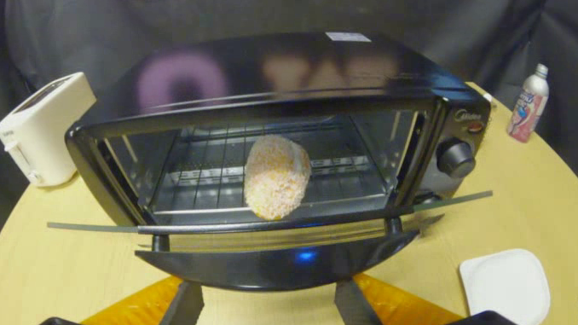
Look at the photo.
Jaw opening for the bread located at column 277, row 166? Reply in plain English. Around 2.1 inches across.
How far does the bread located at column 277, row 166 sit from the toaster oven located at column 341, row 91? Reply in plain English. Best guess: 3.5 inches.
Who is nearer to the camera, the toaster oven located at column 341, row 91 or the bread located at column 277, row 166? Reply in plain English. The toaster oven sits closer.
